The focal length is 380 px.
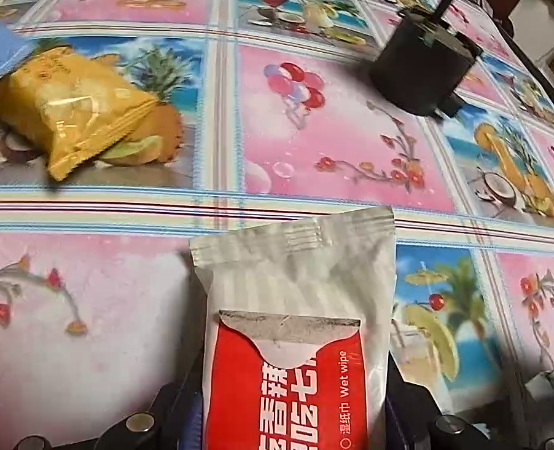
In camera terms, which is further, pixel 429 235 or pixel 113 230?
pixel 429 235

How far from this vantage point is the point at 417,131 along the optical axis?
232 millimetres

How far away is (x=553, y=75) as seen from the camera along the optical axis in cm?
163.0

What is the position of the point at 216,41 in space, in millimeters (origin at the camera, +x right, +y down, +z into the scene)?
(-40, -121, 227)

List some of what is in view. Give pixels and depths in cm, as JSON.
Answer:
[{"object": "red-and-white wet wipe pack", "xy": [295, 390], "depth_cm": 9.1}, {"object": "yellow snack packet", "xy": [77, 107], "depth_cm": 14.0}]

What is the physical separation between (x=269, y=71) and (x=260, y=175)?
0.087 metres

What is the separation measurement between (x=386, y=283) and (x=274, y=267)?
36mm

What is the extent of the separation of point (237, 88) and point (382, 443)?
0.610 ft

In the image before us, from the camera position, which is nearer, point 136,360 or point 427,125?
point 136,360

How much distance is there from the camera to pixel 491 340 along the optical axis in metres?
0.159

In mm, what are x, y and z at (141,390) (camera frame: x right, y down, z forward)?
(-45, 53, 110)

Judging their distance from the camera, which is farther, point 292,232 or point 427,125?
point 427,125

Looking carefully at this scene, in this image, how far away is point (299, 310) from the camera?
0.106m

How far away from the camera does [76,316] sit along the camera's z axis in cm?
11.7

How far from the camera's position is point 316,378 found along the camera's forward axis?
9.3 cm

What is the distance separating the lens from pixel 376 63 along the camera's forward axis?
24.4 cm

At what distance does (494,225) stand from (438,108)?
0.330ft

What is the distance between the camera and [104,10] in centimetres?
22.4
